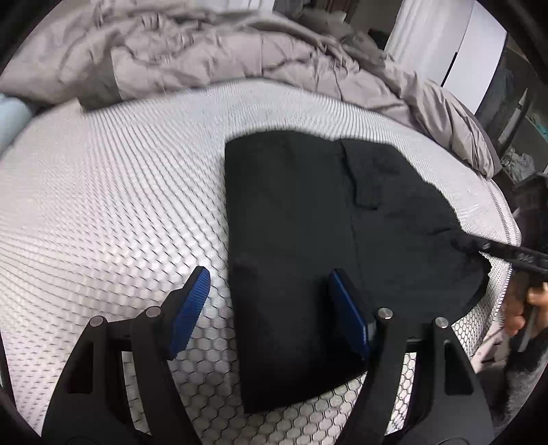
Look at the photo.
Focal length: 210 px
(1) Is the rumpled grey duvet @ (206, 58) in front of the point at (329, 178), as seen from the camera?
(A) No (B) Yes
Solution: A
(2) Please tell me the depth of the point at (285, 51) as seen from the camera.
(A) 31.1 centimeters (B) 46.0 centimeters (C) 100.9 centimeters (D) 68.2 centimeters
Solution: B
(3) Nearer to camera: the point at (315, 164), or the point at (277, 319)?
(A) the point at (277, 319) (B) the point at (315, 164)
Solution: A
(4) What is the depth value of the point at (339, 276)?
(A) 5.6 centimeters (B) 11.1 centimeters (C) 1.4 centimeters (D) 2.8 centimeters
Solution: B
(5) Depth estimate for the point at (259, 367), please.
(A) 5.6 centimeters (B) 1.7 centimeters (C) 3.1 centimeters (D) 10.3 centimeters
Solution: D
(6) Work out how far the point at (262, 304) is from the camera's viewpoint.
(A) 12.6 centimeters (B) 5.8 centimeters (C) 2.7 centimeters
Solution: A
